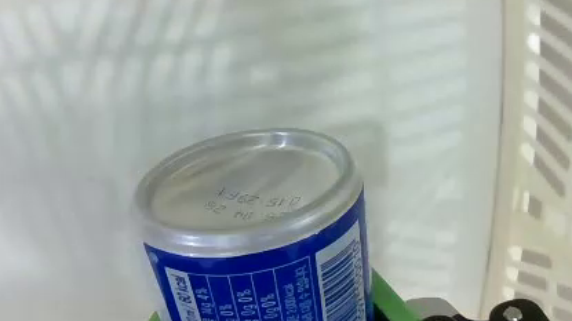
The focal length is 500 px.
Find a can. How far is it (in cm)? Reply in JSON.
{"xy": [251, 216], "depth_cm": 9.5}
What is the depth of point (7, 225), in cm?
19.6
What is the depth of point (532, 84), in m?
0.189
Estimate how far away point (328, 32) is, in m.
0.190
